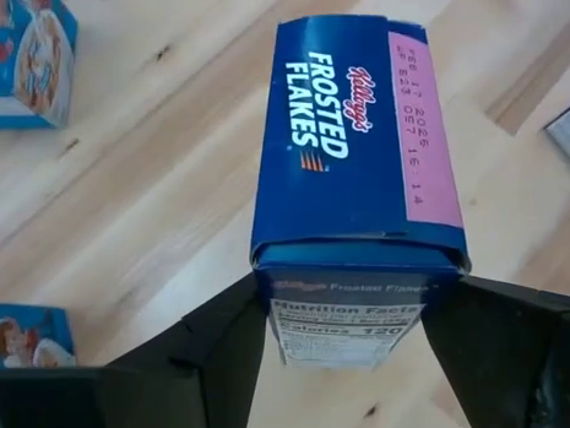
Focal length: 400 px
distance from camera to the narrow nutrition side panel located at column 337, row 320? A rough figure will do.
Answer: roughly 4 inches
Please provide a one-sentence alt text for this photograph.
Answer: A gripper with black fingers holds a small box of Kellogg's Frosted Flakes above a wooden surface, with other items partly visible around the edges.
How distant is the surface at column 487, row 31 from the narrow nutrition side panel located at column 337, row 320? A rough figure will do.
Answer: roughly 10 inches
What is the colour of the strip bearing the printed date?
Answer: Pink
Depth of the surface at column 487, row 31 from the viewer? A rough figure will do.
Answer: roughly 10 inches
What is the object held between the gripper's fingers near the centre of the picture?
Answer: A small Frosted Flakes cereal box
